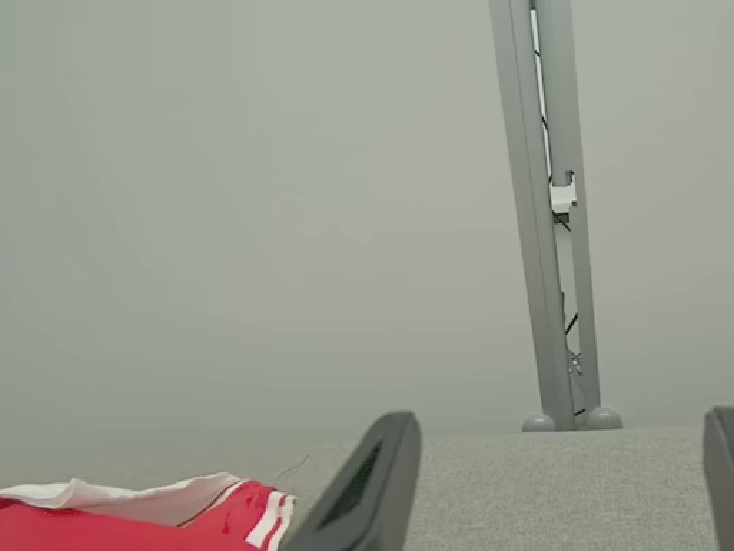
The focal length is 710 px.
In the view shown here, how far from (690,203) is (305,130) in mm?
384

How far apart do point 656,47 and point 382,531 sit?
634 mm

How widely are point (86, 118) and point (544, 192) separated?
46.6 cm

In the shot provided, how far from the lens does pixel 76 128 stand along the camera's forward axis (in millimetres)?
807

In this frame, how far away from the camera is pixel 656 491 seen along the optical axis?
0.353 metres

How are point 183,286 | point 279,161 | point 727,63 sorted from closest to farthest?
point 727,63 → point 279,161 → point 183,286

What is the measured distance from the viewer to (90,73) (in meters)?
0.784

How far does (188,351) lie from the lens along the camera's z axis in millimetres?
849

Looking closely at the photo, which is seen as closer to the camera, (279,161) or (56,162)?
(279,161)

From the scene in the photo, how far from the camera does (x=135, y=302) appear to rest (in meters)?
0.850

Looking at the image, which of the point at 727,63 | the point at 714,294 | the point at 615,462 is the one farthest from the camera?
the point at 714,294

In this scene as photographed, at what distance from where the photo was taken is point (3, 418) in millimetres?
956

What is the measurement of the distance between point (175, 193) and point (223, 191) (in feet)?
0.174

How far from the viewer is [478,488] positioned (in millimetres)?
397

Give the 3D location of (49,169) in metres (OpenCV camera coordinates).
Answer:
(-0.319, -0.108, 0.831)

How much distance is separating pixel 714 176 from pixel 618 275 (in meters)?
0.136

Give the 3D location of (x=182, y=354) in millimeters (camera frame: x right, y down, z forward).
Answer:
(-199, 89, 852)

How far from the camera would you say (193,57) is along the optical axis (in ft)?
2.450

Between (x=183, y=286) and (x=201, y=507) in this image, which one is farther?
(x=183, y=286)

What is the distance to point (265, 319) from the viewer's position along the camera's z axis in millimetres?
809

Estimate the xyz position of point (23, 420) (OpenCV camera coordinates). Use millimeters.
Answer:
(-399, 175, 948)

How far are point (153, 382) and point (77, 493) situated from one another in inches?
21.97
